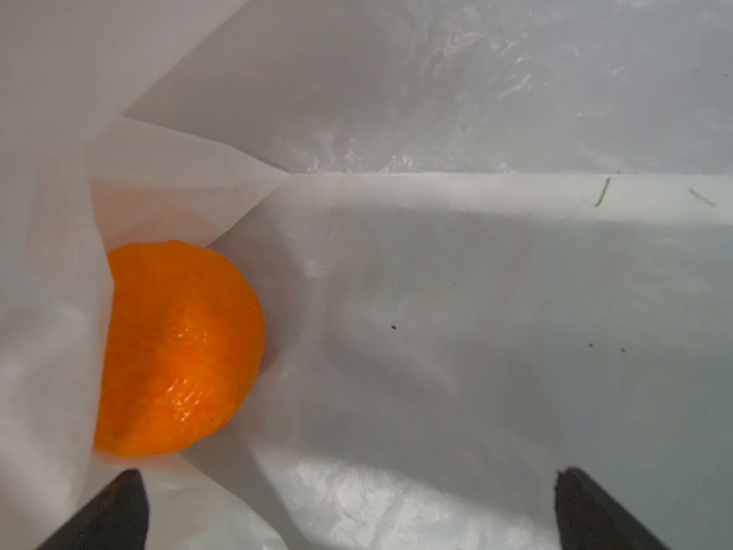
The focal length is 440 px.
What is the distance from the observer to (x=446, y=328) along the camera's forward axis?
0.14 metres

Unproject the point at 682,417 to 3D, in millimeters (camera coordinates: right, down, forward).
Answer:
(89, 37, 129)

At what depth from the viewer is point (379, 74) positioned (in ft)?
0.49

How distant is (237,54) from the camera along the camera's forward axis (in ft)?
0.53

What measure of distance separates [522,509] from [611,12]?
0.478ft

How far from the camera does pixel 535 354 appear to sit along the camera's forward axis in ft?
0.45

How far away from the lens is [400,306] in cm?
14.7

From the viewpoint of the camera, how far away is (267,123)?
15.9cm

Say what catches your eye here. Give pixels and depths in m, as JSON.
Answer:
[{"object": "single orange", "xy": [180, 350], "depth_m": 0.139}, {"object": "plastic bag", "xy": [550, 67], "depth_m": 0.137}]

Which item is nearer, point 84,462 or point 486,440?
point 486,440

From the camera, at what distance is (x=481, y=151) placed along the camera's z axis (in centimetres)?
14.2

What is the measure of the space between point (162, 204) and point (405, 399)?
115mm

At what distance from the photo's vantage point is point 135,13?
0.17 metres

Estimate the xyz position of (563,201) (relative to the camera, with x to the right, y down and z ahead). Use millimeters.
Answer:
(61, -22, 136)

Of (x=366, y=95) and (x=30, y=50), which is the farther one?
(x=30, y=50)

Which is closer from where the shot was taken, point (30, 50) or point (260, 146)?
point (260, 146)

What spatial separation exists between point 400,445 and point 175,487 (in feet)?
0.28

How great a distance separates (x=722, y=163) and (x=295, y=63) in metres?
0.14
